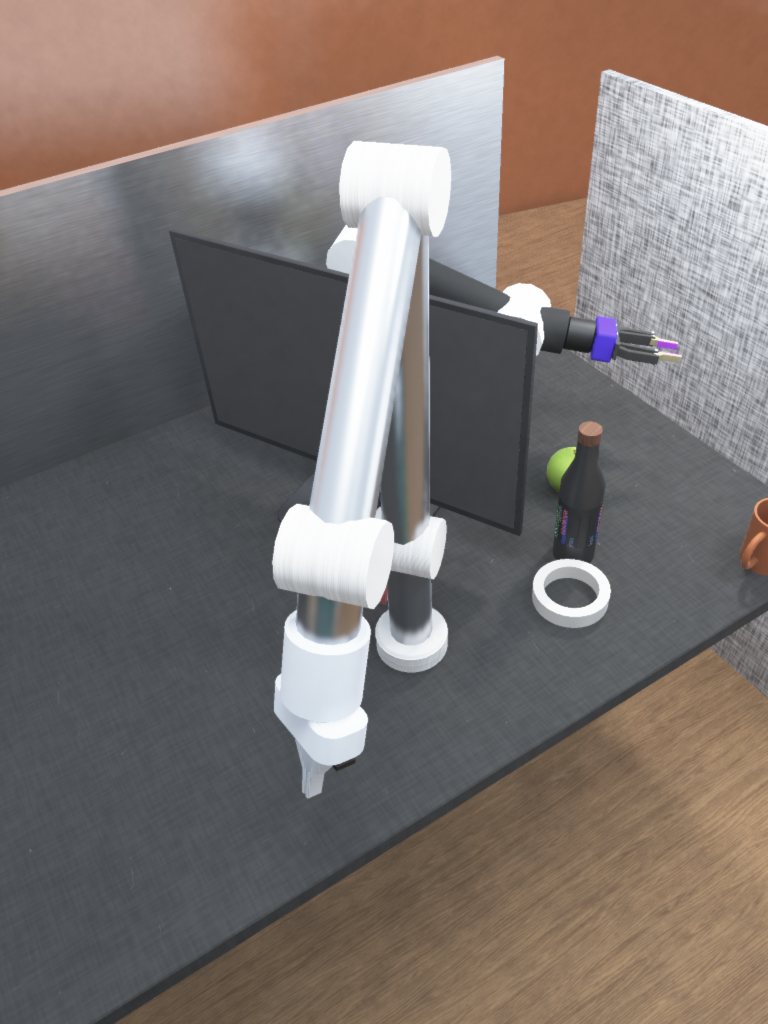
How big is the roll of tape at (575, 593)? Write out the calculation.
True size ≈ 10.4 cm
Endpoints: (532, 593), (609, 593)
Size in pixels = 609 − 532 = 77 px
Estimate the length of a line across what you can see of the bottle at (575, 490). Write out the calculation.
True size ≈ 5.6 cm
Endpoints: (560, 489), (603, 494)
Size in pixels = √((603 − 560)² + (494 − 489)²) = 43 px
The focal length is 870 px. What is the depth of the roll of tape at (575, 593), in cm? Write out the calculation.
Distance from the camera = focal length × true size ÷ size in pixels = 870 × 10.4 ÷ 77 = 117.5 cm
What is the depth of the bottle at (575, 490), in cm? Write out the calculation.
Distance from the camera = focal length × true size ÷ size in pixels = 870 × 5.6 ÷ 43 = 113.3 cm
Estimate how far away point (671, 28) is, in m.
3.456
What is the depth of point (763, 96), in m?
3.787
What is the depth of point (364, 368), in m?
0.705
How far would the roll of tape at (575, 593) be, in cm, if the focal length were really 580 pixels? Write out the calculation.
Distance from the camera = focal length × true size ÷ size in pixels = 580 × 10.4 ÷ 77 = 78.3 cm
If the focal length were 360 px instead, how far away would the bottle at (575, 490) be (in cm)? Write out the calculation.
Distance from the camera = focal length × true size ÷ size in pixels = 360 × 5.6 ÷ 43 = 46.9 cm
